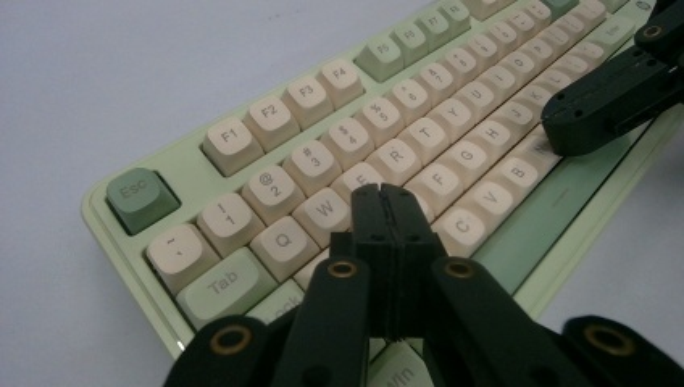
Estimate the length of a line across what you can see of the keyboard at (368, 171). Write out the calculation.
Actual span ≈ 25.7 cm
Edges: (83, 203), (667, 138)
Span in the image = √((667 - 83)² + (203 - 138)²) = 588 px
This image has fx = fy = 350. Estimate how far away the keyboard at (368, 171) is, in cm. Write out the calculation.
Distance from the camera = focal length × actual span / span in the image = 350 × 25.7 / 588 = 15.3 cm
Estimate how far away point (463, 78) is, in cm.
16.9
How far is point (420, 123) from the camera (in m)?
0.151
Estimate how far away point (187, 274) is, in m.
0.111
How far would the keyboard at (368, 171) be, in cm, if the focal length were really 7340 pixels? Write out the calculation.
Distance from the camera = focal length × actual span / span in the image = 7340 × 25.7 / 588 = 320.8 cm
